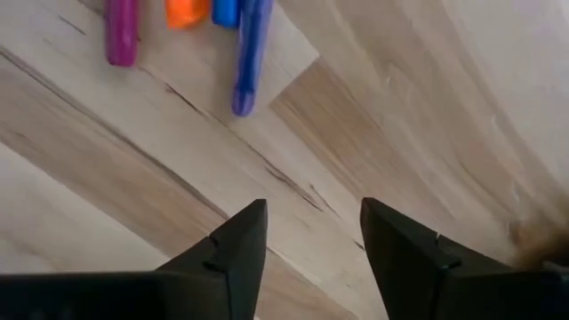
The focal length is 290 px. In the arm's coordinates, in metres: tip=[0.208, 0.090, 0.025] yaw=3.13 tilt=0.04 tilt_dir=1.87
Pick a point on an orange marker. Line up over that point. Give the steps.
Orange marker: pixel (184, 18)
Going straight down, the gripper lands at: (309, 164)
Error right in the picture ≈ -0.051 m
Error up in the picture ≈ 0.067 m
Picture right, in the arm's axes = (cos(yaw), sin(yaw)) = (cos(3.13), sin(3.13)) = (-1.000, 0.012)
Picture up, in the arm's axes = (-sin(yaw), cos(yaw)) = (-0.012, -1.000)
Move = error right · picture right + error up · picture up = -0.051 · (-1.000, 0.012) + 0.067 · (-0.012, -1.000) = (0.050, -0.068) m
Target = tip + move = (0.208, 0.090) + (0.050, -0.068) = (0.258, 0.022) m
Length of the move = √(0.050² + (-0.068)²) = 0.084 m
Lined up before moving (within 0.02 m)? 0.084 ≥ 0.02, so no
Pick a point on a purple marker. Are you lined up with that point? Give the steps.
Purple marker: pixel (123, 40)
Going straight down, the gripper lands at: (309, 164)
Error right in the picture ≈ -0.075 m
Error up in the picture ≈ 0.059 m
Picture right, in the arm's axes = (cos(yaw), sin(yaw)) = (cos(3.13), sin(3.13)) = (-1.000, 0.012)
Picture up, in the arm's axes = (-sin(yaw), cos(yaw)) = (-0.012, -1.000)
Move = error right · picture right + error up · picture up = -0.075 · (-1.000, 0.012) + 0.059 · (-0.012, -1.000) = (0.074, -0.060) m
Target = tip + move = (0.208, 0.090) + (0.074, -0.060) = (0.282, 0.030) m
Length of the move = √(0.074² + (-0.060)²) = 0.095 m
Lined up (within 0.02 m)? 0.095 ≥ 0.02, so no
